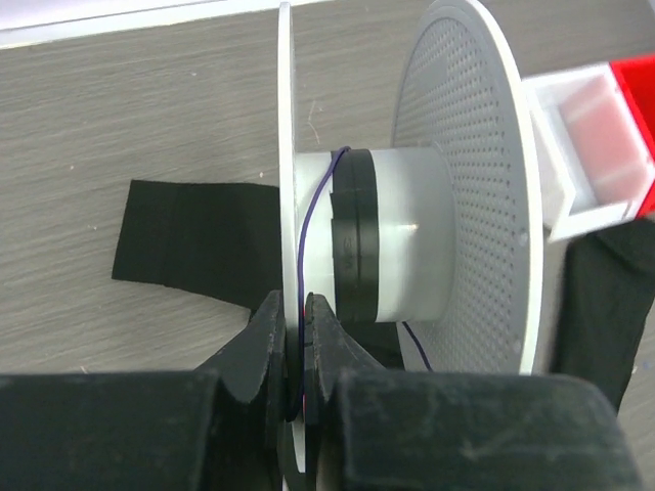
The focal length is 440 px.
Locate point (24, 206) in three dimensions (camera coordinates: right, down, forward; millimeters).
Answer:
(-315, -41, 437)

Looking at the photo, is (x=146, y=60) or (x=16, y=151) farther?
(x=146, y=60)

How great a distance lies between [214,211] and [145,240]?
0.078 m

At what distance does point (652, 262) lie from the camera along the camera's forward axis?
564 mm

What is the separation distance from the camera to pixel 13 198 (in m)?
0.436

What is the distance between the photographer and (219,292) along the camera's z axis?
446 millimetres

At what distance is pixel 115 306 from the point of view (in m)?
0.434

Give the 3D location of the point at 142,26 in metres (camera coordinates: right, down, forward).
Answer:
(-0.220, -0.261, 0.512)

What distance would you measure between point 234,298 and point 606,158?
46.5 centimetres

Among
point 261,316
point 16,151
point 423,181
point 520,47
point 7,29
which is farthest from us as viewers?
point 520,47

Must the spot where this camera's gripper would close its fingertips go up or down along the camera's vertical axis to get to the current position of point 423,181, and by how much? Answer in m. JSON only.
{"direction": "up", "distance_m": 0.044}

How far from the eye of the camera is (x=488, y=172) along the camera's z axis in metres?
0.144

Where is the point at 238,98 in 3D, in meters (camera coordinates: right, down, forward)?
(-0.105, -0.173, 0.515)

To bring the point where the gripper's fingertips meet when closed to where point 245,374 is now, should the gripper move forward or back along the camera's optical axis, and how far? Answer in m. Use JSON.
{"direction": "back", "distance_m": 0.071}

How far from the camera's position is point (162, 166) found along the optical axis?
0.477 metres

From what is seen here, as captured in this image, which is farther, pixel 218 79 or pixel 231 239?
pixel 218 79

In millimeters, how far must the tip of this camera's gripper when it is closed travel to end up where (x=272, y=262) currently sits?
324

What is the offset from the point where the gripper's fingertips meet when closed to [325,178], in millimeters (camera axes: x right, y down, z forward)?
(11, -46, 29)

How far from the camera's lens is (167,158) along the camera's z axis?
48.0cm

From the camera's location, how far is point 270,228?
48.0 centimetres

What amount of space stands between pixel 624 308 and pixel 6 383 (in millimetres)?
646

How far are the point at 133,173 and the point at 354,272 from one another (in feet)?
1.240

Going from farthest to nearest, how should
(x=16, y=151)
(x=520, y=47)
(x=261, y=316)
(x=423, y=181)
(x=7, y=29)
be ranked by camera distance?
(x=520, y=47), (x=7, y=29), (x=16, y=151), (x=423, y=181), (x=261, y=316)

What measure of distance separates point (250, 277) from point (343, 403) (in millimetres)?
432

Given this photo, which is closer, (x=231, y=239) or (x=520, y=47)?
(x=231, y=239)

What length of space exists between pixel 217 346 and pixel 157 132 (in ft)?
0.808

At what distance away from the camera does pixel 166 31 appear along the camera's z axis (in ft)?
1.692
